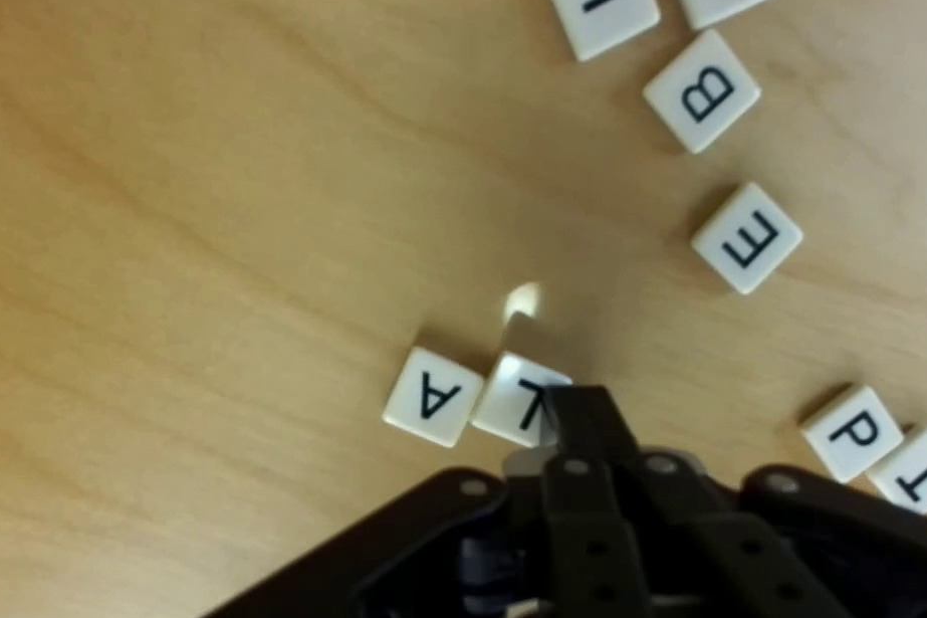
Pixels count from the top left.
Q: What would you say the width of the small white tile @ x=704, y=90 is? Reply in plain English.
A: The real width of the small white tile @ x=704, y=90 is roughly 2.0 cm.
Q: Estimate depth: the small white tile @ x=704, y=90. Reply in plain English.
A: The camera sees the small white tile @ x=704, y=90 at a depth of 15.7 cm.
